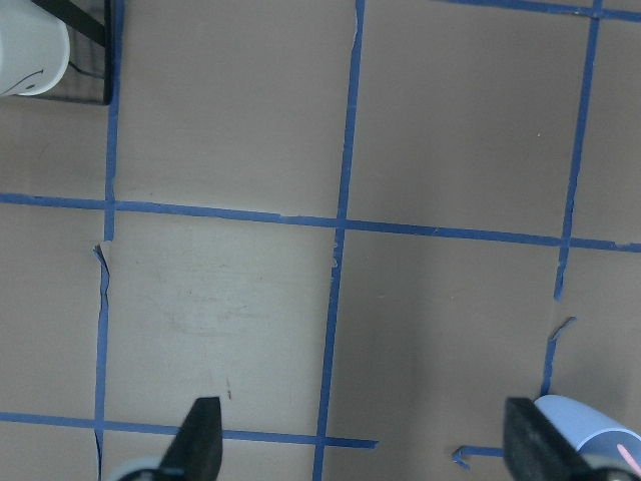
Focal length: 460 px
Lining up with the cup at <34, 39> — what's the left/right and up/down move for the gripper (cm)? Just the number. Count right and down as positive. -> -24, -19
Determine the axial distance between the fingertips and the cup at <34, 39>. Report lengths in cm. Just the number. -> 22
